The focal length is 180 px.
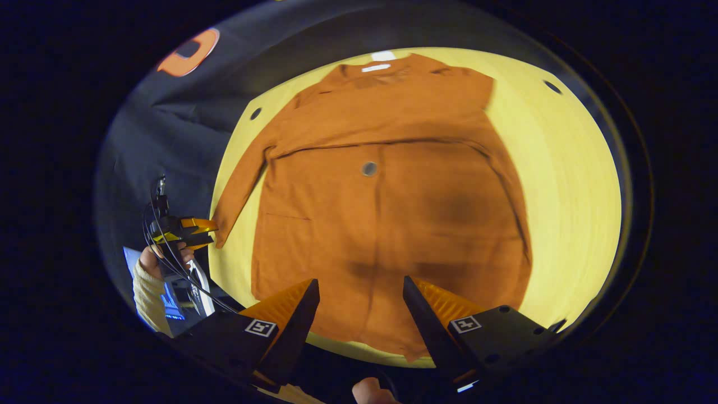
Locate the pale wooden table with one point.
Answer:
[561,185]

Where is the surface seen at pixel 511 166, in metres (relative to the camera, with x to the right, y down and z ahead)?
(0.195, -0.058, 0.166)

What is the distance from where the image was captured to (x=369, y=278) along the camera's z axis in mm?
217

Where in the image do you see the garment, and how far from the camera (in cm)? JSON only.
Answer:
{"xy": [386, 202], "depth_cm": 22.5}

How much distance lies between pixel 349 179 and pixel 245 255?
12.63 inches

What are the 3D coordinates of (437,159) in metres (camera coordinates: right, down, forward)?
(0.101, -0.071, 0.213)

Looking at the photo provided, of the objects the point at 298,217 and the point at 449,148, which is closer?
the point at 449,148

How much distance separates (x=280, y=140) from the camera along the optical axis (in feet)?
1.05

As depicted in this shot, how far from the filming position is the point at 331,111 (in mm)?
281

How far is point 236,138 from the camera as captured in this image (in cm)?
46.3

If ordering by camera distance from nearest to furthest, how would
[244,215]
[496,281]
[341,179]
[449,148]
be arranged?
1. [496,281]
2. [449,148]
3. [341,179]
4. [244,215]

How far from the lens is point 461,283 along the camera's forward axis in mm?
174

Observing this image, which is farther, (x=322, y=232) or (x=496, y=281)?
(x=322, y=232)

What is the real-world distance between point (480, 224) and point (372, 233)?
0.14m

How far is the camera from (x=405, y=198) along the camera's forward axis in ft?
0.72

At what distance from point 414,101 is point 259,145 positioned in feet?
1.14

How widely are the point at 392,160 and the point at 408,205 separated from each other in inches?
2.86

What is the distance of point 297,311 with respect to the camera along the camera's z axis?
8.7 centimetres

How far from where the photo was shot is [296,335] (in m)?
0.07
